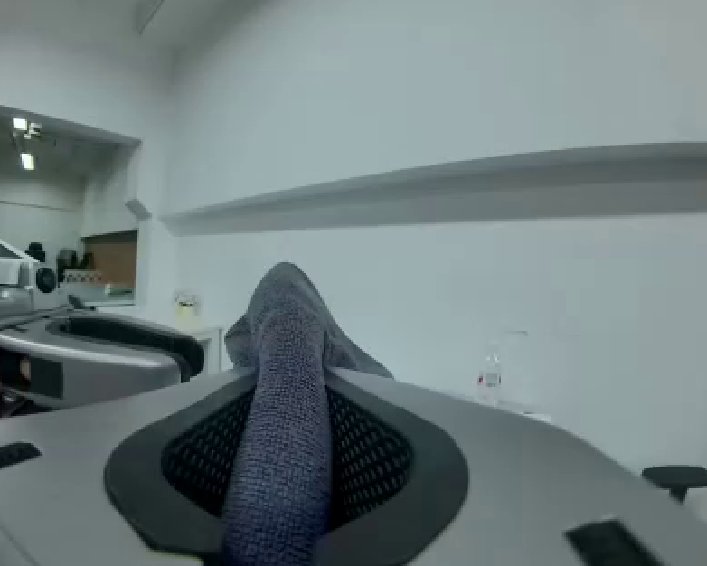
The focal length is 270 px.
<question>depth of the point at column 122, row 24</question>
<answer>110.4 centimeters.</answer>
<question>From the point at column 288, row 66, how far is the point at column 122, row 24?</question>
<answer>189.2 centimeters.</answer>
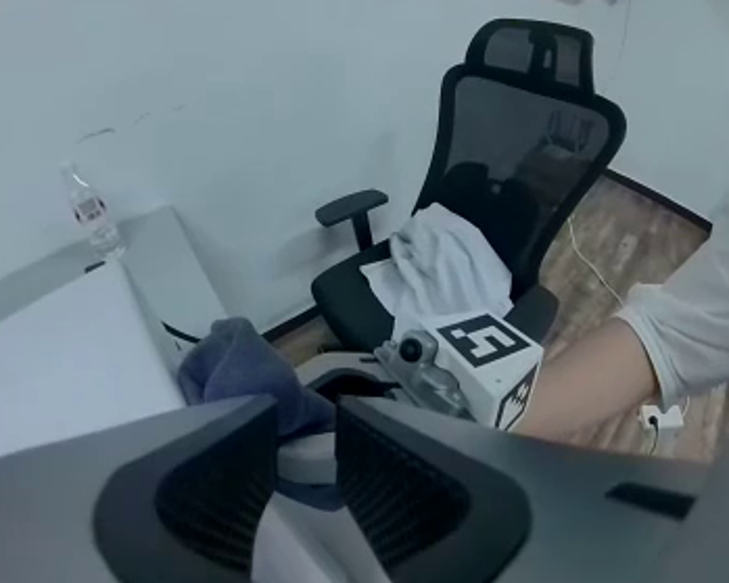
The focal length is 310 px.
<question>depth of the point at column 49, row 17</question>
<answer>27.4 centimeters.</answer>
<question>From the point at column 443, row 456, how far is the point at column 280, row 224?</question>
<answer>95.6 centimeters.</answer>
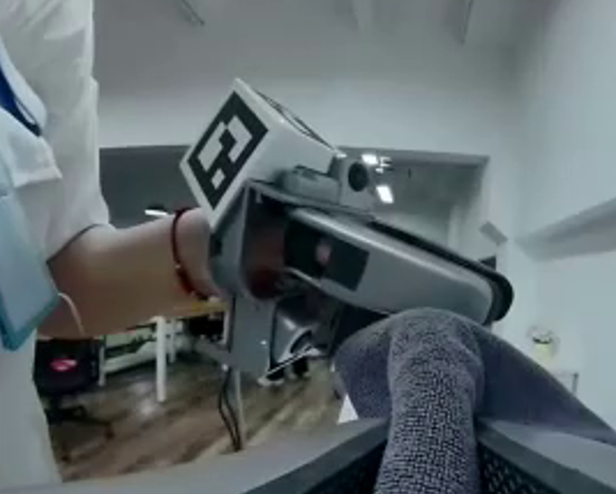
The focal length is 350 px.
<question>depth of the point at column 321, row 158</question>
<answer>20.9 centimeters.</answer>
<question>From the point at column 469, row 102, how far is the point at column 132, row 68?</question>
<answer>293.3 centimeters.</answer>
